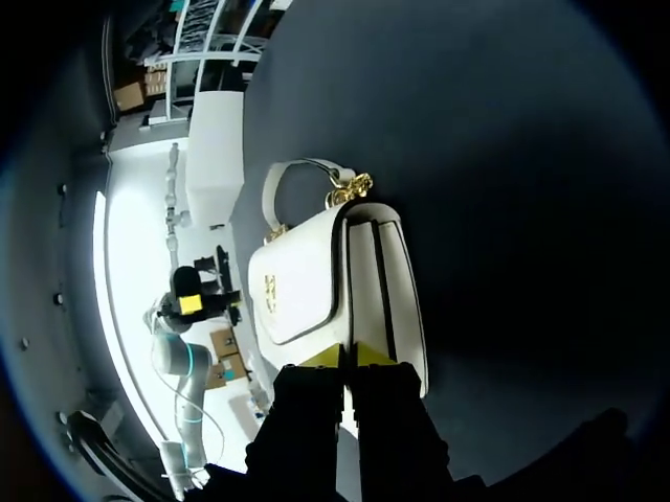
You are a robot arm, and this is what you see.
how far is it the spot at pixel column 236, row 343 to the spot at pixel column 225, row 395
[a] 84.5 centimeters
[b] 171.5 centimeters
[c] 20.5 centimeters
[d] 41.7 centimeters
a
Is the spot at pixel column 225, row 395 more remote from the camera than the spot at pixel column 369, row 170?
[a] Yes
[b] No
a
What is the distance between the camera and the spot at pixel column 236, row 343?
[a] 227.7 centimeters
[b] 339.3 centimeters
a
